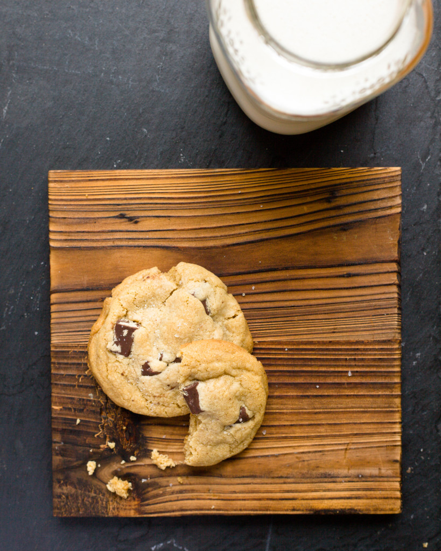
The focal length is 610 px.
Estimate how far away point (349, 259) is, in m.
0.313
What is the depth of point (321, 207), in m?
0.311
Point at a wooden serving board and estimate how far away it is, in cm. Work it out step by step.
Position in the image: (292, 319)
Opposite edges: (90, 174), (399, 509)
Span in pixels = √((399 − 90)² + (509 − 174)²) = 456 px
Physical span ≈ 23.2 cm
Depth = focal length × physical span ÷ span in pixels = 610 × 23.2 ÷ 456 = 31.0 cm
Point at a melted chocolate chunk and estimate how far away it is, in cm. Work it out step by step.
Position in the image: (124, 336)
Opposite edges: (123, 355), (124, 321)
Span in pixels = √((124 − 123)² + (355 − 321)²) = 34 px
Physical span ≈ 1.6 cm
Depth = focal length × physical span ÷ span in pixels = 610 × 1.6 ÷ 34 = 28.7 cm
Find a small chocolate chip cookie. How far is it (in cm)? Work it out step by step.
Position in the image: (159, 335)
Opposite edges: (103, 390), (216, 277)
Span in pixels = √((216 − 103)² + (390 − 277)²) = 160 px
Physical span ≈ 7.7 cm
Depth = focal length × physical span ÷ span in pixels = 610 × 7.7 ÷ 160 = 29.4 cm
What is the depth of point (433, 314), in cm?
33.0
